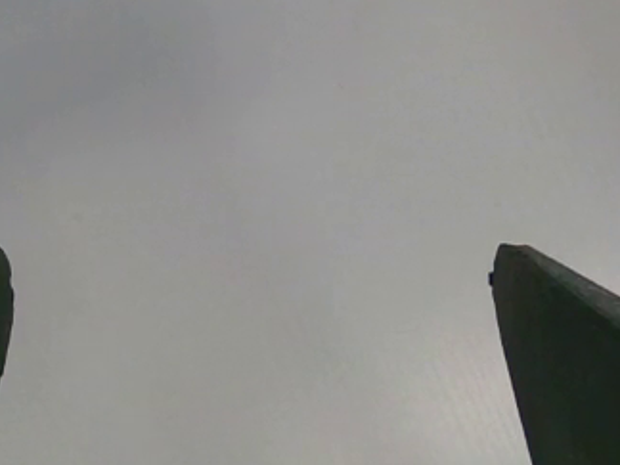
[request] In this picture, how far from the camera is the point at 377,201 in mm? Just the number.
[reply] 271
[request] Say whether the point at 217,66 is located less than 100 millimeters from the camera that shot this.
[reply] No.
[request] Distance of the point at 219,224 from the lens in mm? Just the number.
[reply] 271
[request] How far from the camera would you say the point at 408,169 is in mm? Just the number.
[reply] 269
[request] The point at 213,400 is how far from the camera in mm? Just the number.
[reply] 281
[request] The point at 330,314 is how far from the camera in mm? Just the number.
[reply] 277
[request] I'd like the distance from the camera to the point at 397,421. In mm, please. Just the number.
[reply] 284
